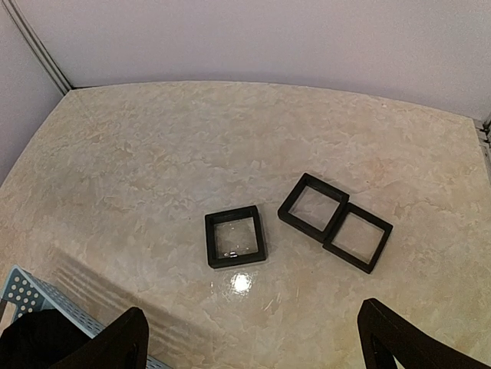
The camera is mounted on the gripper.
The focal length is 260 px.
Input: do the fingertips overshoot the black square frame box located at (249, 211) when the gripper goes 12 cm forward? Write 1 for yes and 0 for no.
Output: 0
Input: Which horizontal direction in the frame leads the garment located at (43, 337) to the black square frame box located at (249, 211)?
Output: right
Input: relative to the black square frame box located at (249, 211), is the garment located at (43, 337) down or up in the photo
Output: down
